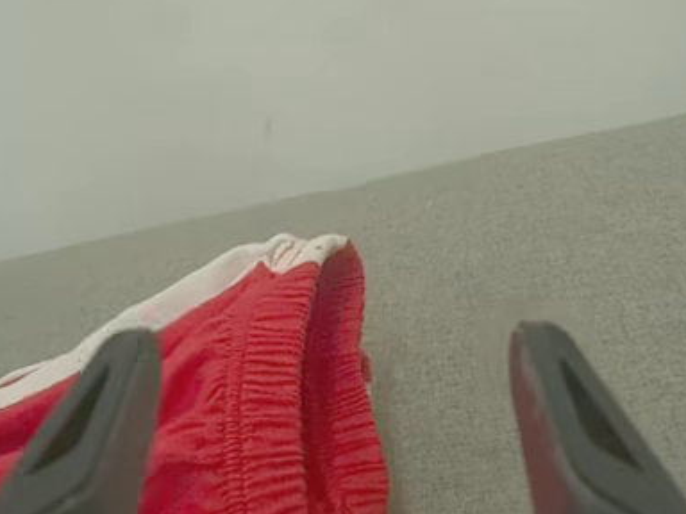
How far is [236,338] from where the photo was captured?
0.721 feet

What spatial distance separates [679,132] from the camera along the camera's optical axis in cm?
44.3

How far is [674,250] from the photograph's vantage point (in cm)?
32.7

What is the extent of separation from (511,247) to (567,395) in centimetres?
27.2

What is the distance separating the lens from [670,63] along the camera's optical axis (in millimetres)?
616

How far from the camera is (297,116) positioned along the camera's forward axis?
0.66 m

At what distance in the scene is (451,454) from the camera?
0.848 feet

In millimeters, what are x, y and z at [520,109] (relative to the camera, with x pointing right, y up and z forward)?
(132, 106, 640)

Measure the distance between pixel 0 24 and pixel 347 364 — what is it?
513mm

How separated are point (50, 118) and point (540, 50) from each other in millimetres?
366

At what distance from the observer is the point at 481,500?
239 millimetres

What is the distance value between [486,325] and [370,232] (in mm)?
113

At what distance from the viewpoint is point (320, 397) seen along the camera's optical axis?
24.0cm

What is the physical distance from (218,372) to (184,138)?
48.4 cm

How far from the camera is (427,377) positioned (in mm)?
294

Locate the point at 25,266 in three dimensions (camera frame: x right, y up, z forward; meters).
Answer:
(-0.177, -0.006, 0.498)

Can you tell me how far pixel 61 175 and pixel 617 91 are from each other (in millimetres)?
425

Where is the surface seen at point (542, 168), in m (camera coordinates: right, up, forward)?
(0.102, 0.044, 0.438)
